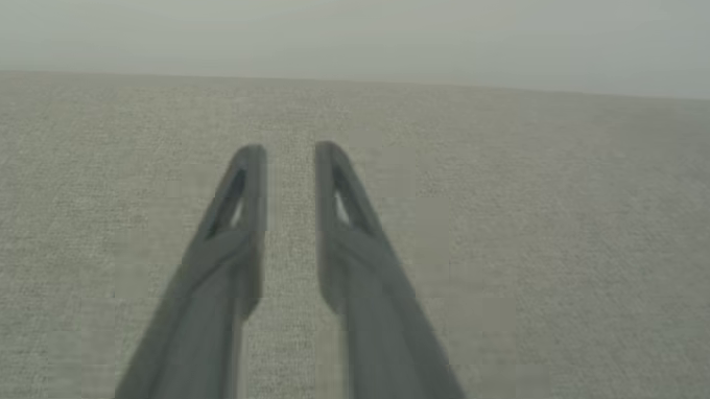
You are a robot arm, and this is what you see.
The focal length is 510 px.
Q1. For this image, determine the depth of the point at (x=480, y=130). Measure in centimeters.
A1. That's 39.6 centimeters.

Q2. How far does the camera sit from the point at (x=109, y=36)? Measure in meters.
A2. About 0.557 meters.

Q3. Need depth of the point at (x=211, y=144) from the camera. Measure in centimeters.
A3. It's 33.5 centimeters away.

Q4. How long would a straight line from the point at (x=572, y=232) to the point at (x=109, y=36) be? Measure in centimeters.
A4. Somewhere around 52.3 centimeters.

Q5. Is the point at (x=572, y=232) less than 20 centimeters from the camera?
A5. No.

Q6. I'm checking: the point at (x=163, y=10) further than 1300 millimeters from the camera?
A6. No.

